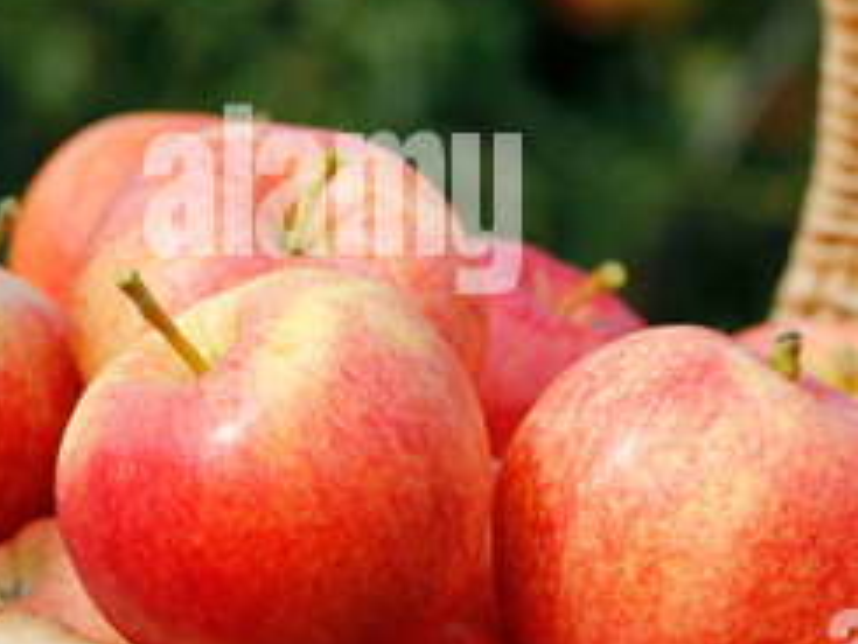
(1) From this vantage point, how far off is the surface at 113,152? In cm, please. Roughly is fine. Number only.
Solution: 60
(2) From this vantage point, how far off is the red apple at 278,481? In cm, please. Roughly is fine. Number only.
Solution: 46
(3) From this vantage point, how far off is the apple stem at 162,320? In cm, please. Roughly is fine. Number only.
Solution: 47
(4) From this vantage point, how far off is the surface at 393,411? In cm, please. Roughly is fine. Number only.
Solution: 47
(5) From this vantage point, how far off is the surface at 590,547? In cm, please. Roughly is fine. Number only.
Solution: 48
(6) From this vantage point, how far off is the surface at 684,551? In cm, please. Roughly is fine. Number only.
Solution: 48
